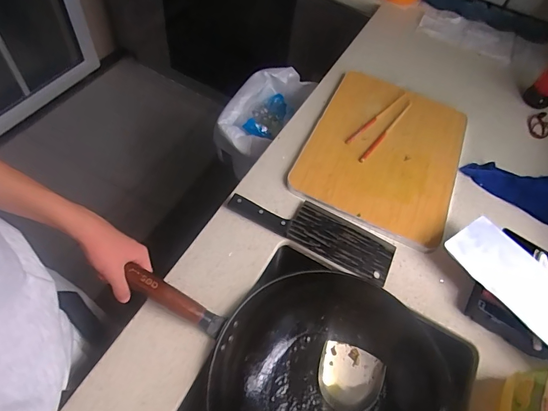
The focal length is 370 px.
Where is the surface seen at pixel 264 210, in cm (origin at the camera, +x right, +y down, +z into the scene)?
(-1.6, 0.8, 64.4)

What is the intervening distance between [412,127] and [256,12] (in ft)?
2.844

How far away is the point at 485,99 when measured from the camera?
3.280ft

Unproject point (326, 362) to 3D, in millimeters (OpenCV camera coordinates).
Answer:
(89, 264, 627)

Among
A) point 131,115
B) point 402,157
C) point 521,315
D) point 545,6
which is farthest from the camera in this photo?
point 131,115

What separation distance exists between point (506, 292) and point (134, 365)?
0.554 m

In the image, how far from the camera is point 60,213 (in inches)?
17.84

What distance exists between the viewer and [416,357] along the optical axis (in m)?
0.599

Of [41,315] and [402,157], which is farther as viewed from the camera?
[402,157]

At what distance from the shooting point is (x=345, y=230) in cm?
66.0

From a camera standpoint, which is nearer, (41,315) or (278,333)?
(41,315)

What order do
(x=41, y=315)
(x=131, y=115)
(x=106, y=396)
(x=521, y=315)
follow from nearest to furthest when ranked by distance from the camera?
(x=41, y=315), (x=106, y=396), (x=521, y=315), (x=131, y=115)

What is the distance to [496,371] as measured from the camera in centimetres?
56.6

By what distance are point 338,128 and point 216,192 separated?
3.971ft

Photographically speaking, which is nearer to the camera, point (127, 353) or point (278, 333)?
point (127, 353)

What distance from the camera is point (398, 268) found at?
0.638 metres

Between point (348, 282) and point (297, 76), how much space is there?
1.923 ft

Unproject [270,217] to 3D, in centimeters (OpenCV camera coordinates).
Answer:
(-0.5, 2.0, 64.7)

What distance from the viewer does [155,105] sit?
1.965 meters

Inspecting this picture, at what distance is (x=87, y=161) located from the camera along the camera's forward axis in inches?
72.49

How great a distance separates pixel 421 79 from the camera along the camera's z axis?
41.38 inches

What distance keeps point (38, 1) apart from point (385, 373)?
1827mm

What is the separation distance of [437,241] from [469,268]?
0.258 ft
